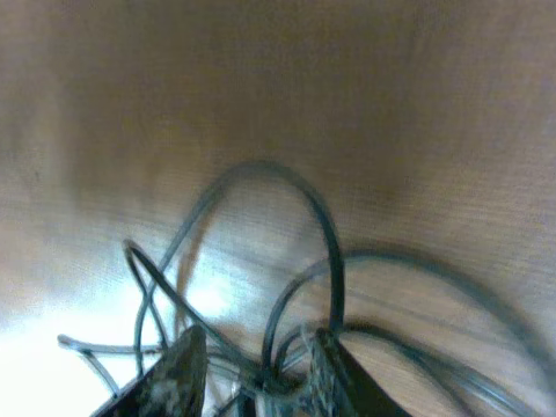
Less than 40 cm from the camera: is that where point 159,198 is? Yes
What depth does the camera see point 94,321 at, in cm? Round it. Around 27 cm.
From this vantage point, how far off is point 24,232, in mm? Looks like 306 mm.
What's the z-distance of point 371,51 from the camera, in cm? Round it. Maybe 13 cm.
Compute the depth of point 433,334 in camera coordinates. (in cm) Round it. Estimated at 13 cm.
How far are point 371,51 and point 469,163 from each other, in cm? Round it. Estimated: 5 cm.
